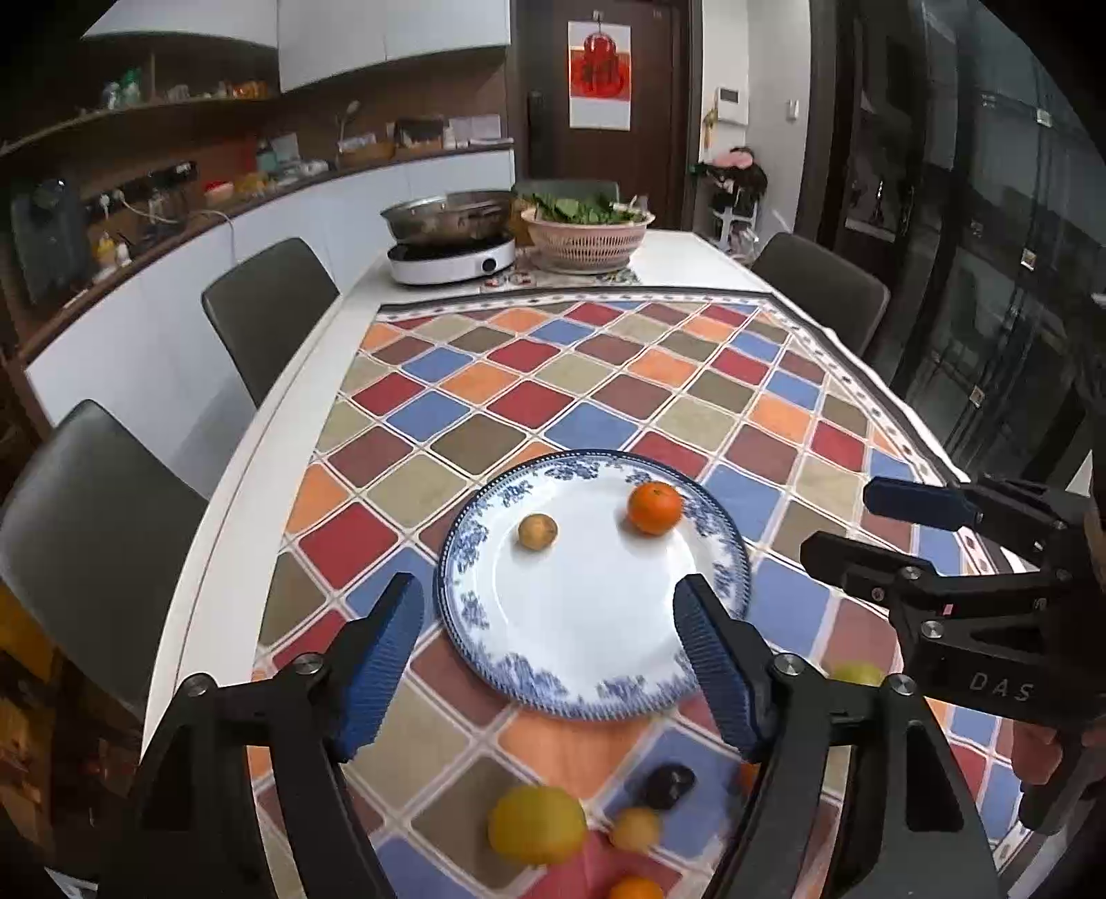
Is the width of the small orange mandarin at (654, 507) over 3 in?

No.

How do I get the small orange mandarin at (654, 507) to the location of the plate at (570, 628)? Answer in camera directions: left/right, up/down, forward/back.

Left 2.5 in; down 3.0 in; back 1.5 in.

How far should the brown round fruit at (536, 529) move left/right, up/down and forward/back, in the camera's frame, to reach where the plate at (570, 628) is?

Right 0.9 in; down 2.4 in; back 1.4 in.

